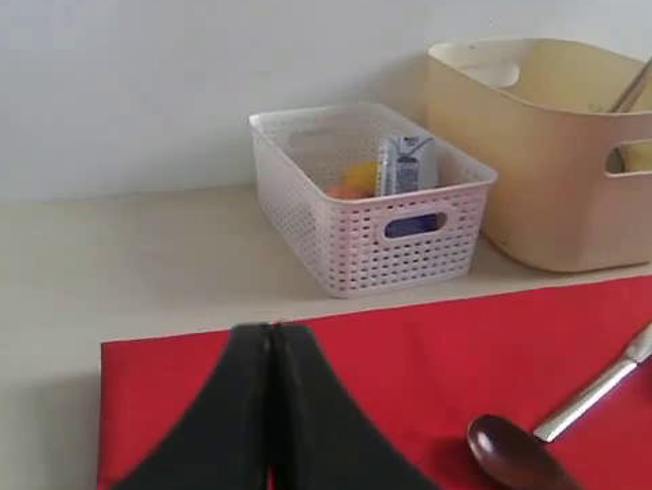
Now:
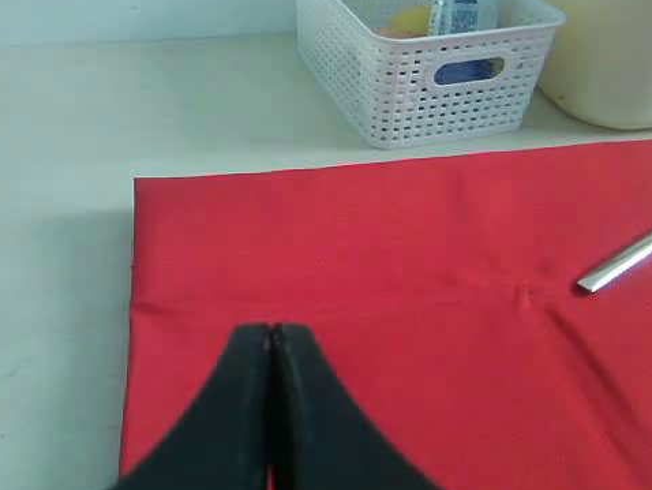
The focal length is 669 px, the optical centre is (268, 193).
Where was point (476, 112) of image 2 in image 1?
[426, 261]
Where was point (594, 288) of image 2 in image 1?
[549, 438]
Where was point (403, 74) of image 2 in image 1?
[355, 230]
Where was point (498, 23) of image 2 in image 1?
[438, 179]
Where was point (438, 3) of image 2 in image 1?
[383, 163]
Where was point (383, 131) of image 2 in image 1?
[341, 282]
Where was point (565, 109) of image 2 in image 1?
[509, 254]
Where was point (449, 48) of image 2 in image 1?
[395, 206]
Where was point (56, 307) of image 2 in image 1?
[19, 484]
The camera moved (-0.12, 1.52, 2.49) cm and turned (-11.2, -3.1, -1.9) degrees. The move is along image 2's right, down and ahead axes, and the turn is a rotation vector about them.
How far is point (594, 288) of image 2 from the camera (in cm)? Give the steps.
Match in image 1: (549, 438)
Lens distortion: small
Corrected for the turn = (549, 438) rotated by (11.2, 3.1, 1.9) degrees = (571, 311)
Disparity in x = 571 − 594 = -23 px
Pixels from centre = 571 − 268 = 303 px
Depth = (focal length × move right − pixels from centre × move ahead) ÷ disparity = (669 × (-0.12) − 303 × 2.49) ÷ (-23) = (-80.28 − 754.47) ÷ (-23) = -834.75 ÷ (-23) = 36.3 cm
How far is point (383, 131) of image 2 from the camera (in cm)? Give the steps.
Match in image 1: (341, 282)
Lens distortion: small
Corrected for the turn = (341, 282) rotated by (11.2, 3.1, 1.9) degrees = (377, 154)
Disparity in y = 154 − 131 = 23 px
Pixels from centre = 154 − 193 = -39 px
Depth = (focal length × move down − pixels from centre × move ahead) ÷ disparity = (669 × 1.52 − (-39) × 2.49) ÷ 23 = (1016.88 − (-97.11)) ÷ 23 = 1113.99 ÷ 23 = 48.4 cm
